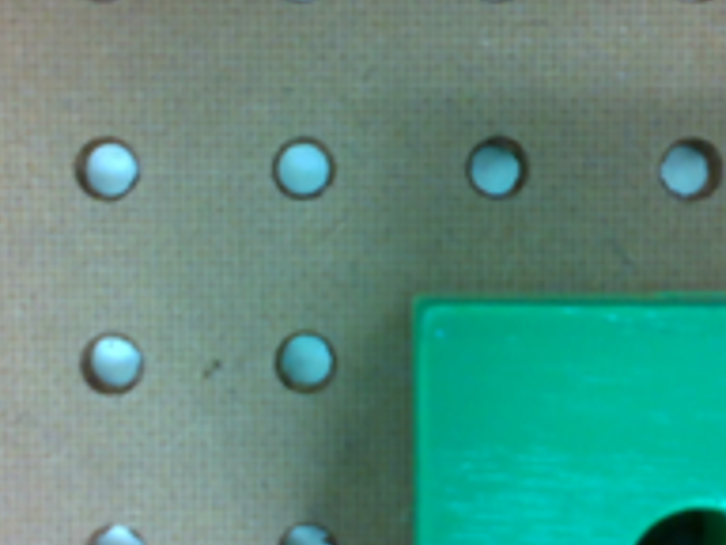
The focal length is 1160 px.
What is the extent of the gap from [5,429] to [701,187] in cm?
9.4

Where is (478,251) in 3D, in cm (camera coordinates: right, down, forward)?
(1.5, -0.3, 14.6)

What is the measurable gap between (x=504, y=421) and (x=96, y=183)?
0.358 ft

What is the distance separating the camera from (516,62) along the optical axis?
5.71 inches

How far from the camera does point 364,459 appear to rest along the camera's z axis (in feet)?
0.48

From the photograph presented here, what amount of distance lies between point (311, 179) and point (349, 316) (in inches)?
0.71

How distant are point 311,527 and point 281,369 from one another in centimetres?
2.1

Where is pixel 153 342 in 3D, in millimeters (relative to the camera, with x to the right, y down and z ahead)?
(-26, 9, 147)

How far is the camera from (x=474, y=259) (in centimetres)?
14.6

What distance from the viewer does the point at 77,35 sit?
0.15m

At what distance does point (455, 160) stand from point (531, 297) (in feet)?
0.07

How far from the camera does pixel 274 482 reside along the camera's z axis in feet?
0.48

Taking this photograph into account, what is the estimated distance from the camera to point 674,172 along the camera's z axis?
14.8 cm

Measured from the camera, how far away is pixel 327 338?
0.482 ft

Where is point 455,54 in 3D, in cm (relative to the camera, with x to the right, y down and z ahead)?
(1.2, -2.7, 14.5)

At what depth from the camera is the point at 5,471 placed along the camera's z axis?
148 mm

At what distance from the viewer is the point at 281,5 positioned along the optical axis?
0.14 m
